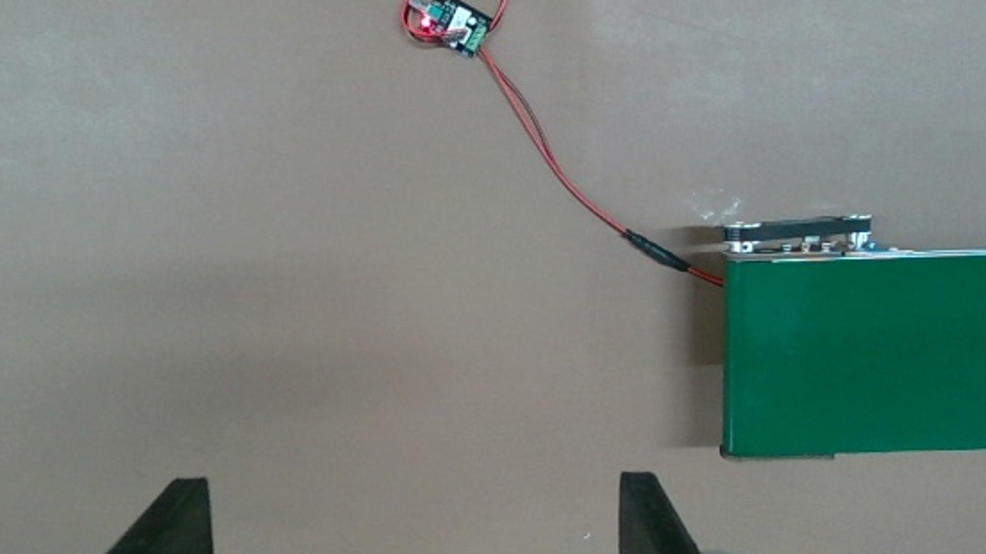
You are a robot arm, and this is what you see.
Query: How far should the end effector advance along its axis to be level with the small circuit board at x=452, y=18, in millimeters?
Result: 396 millimeters
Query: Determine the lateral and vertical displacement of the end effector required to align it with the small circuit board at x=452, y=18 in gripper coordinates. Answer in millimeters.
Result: right 2 millimeters, then up 193 millimeters
